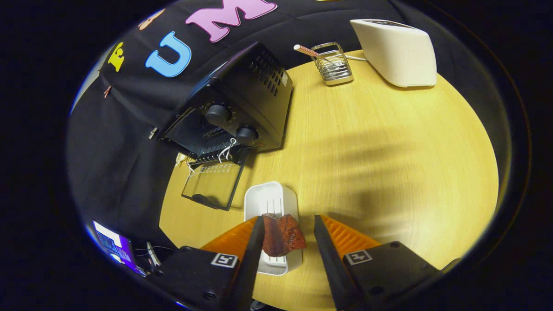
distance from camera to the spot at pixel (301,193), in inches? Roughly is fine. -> 9 in
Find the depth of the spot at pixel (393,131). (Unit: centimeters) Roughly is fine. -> 18 cm
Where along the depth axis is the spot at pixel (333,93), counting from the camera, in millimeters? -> 302 mm
